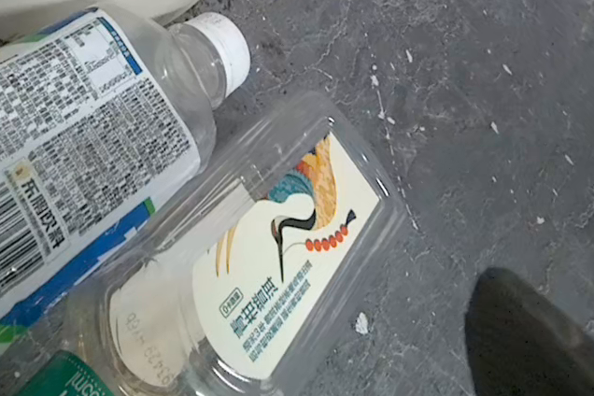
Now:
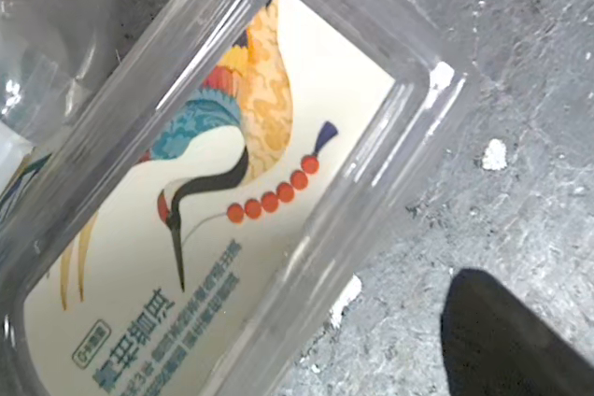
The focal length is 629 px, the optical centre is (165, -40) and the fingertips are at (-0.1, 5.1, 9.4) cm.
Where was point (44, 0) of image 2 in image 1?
[201, 93]
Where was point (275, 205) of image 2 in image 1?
[328, 246]
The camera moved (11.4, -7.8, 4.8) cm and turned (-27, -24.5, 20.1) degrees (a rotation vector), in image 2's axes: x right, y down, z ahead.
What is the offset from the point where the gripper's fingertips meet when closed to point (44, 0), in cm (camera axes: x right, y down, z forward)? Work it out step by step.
In image 1: (201, 93)
Lens distortion: small
With the camera's turn undone = (201, 93) rotated by (27, 24.5, -20.1) degrees = (495, -289)
Disparity in x = 495 - 44 = 451 px
Pixels from centre = 495 - 165 = 330 px
Depth = (focal length * move right - pixels from centre * move ahead) / disparity = (629 * 11.4 - 330 * 4.8) / 451 = (7170.6 - 1584) / 451 = 5586.6 / 451 = 12.4 cm
Right of the camera = (x - centre x) * depth / focal length = (44 - 165) * 12.4 / 629 = -2.4 cm
Down from the camera = (y - centre y) * depth / focal length = (0 - (-40)) * 12.4 / 629 = 0.8 cm
Offset = (right, down, depth) - fingertips = (-2.4, 0.8, 12.4) - (-0.1, 5.1, 9.4) = (-2.3, -4.3, 3.0) cm
Between the fingers? no
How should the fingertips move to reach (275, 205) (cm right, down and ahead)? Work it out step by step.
In image 1: (328, 246)
Lens distortion: small
With the camera's turn undone = (328, 246) rotated by (27, 24.5, -20.1) degrees = (701, -174)
Disparity in x = 701 - 275 = 426 px
Pixels from centre = 701 - 165 = 536 px
Depth = (focal length * move right - pixels from centre * move ahead) / disparity = (629 * 11.4 - 536 * 4.8) / 426 = (7170.6 - 2572.8) / 426 = 4597.8 / 426 = 10.8 cm
Right of the camera ~ 1.9 cm
Down from the camera ~ 3.9 cm
Offset = (right, down, depth) - fingertips = (1.9, 3.9, 10.8) - (-0.1, 5.1, 9.4) = (2.0, -1.2, 1.4) cm
Between the fingers? no
